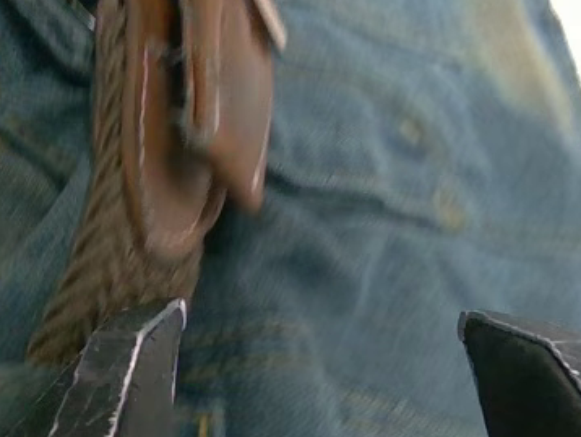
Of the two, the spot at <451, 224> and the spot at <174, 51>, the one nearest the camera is the spot at <174, 51>.
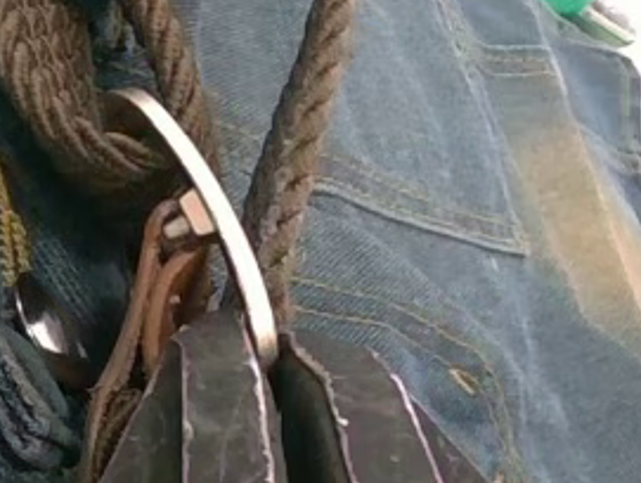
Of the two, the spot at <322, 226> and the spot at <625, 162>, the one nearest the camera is the spot at <322, 226>.
